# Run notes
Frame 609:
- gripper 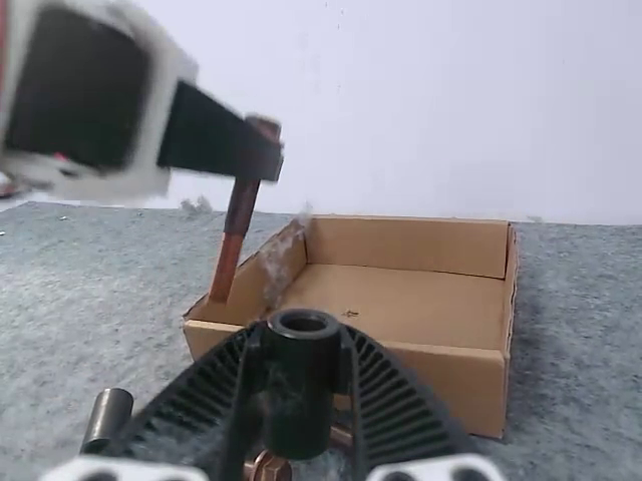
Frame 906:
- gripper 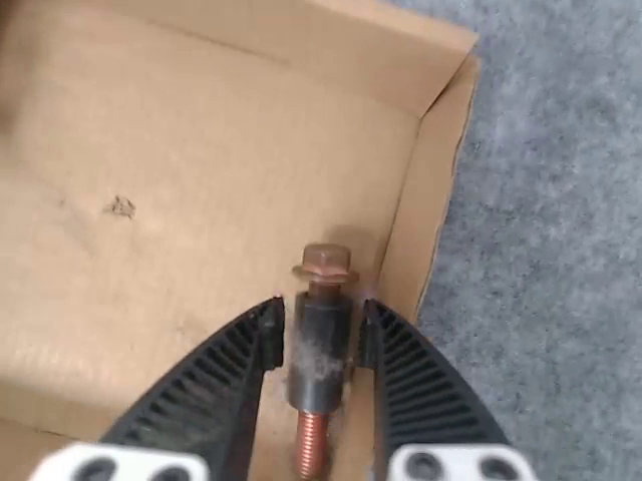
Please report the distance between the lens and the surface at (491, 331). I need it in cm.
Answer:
19.3 cm.
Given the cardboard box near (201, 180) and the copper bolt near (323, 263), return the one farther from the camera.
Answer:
The cardboard box.
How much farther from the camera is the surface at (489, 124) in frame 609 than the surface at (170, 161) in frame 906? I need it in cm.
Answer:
30.6 cm.
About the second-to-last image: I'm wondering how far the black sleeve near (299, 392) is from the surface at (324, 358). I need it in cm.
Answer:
1.1 cm.
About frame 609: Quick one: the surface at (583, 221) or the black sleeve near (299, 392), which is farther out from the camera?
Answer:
The surface at (583, 221).
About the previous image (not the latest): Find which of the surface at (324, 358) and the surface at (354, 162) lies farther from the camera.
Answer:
The surface at (354, 162).
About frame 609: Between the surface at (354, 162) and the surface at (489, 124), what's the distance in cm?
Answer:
15.9 cm.
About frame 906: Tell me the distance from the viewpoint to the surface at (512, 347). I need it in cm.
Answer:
19.4 cm.
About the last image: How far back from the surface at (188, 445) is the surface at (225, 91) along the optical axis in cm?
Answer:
10.5 cm.
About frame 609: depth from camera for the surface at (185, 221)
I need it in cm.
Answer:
59.3 cm.
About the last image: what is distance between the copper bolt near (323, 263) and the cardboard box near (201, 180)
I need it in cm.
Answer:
6.9 cm.
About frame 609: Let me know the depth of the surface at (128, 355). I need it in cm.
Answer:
33.9 cm.
